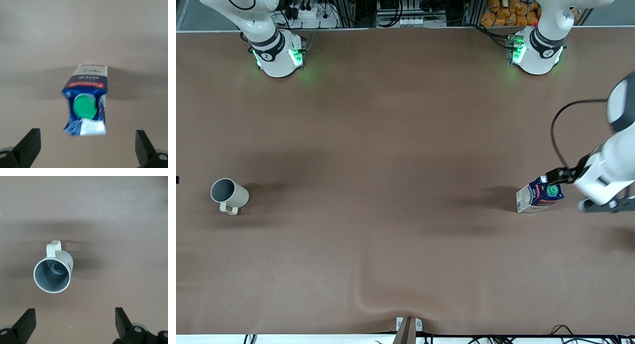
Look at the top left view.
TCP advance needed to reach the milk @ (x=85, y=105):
6.2 cm.
